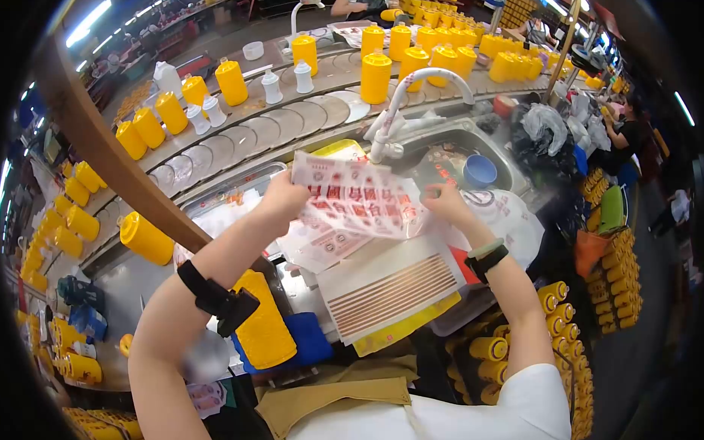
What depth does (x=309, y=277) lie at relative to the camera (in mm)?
454

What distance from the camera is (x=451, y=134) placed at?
0.700 metres

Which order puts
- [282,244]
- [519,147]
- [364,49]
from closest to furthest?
[282,244] → [519,147] → [364,49]

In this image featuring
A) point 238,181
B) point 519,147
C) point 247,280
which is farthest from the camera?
point 519,147

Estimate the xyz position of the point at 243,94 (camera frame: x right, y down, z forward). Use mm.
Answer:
(-400, -457, 697)

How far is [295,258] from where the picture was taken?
467 millimetres

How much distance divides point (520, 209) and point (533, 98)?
0.767 meters

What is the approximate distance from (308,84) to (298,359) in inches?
30.43

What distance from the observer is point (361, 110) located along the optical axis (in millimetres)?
683

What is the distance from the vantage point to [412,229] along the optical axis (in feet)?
1.646

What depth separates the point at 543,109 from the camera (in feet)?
1.704

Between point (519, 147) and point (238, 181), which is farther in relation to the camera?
point (519, 147)

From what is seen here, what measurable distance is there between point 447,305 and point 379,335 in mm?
155

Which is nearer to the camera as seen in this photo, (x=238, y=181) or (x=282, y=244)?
(x=282, y=244)

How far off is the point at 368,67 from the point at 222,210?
588 millimetres

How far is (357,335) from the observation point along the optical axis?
0.411 m

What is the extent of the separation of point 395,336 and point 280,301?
0.787 ft

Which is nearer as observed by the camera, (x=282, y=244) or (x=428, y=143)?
(x=282, y=244)

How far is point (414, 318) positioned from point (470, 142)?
2.005ft

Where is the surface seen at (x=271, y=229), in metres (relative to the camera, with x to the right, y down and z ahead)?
(-0.100, 0.012, 0.280)

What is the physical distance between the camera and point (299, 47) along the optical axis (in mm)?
660

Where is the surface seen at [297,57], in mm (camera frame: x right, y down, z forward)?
(-205, -599, 687)

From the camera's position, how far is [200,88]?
55.2 centimetres
